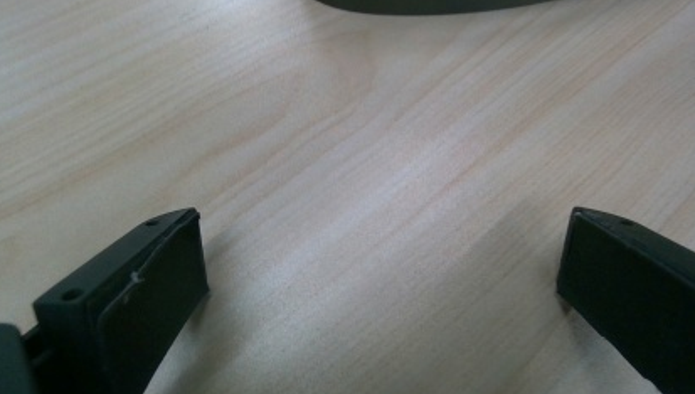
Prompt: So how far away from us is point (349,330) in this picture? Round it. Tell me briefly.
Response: Point (349,330) lies at roughly 9 centimeters from the camera.

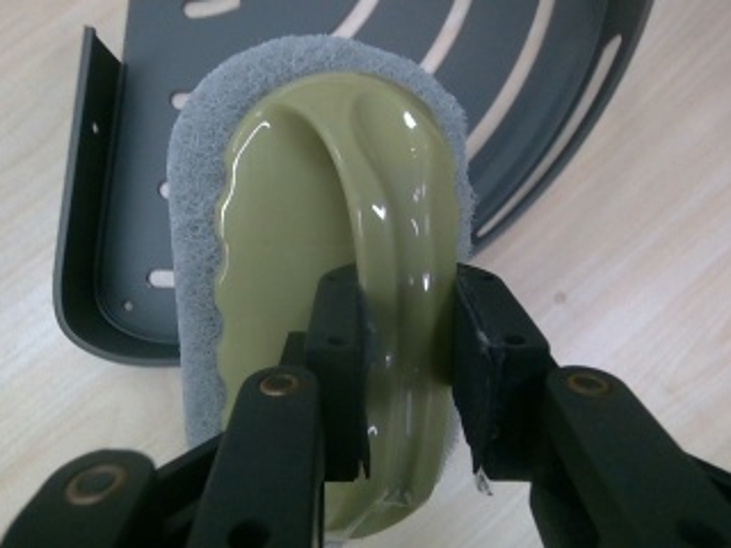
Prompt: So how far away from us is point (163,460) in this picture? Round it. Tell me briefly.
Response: Point (163,460) lies at roughly 23 centimeters from the camera.

